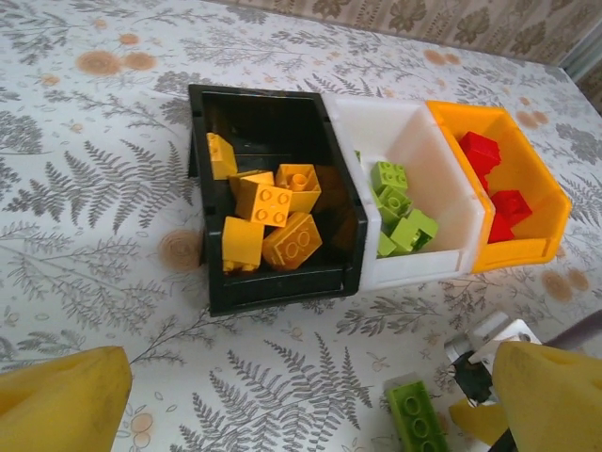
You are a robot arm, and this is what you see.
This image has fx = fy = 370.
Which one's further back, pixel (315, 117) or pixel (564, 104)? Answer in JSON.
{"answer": "pixel (564, 104)"}
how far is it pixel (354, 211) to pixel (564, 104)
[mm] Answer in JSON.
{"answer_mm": 617}
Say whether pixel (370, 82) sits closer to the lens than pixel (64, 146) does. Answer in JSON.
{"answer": false}
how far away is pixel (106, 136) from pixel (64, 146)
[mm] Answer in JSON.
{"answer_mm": 36}
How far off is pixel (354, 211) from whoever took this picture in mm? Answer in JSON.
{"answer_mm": 283}
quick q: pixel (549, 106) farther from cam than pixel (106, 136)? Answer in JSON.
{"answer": true}
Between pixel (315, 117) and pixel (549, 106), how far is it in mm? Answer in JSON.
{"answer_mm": 534}
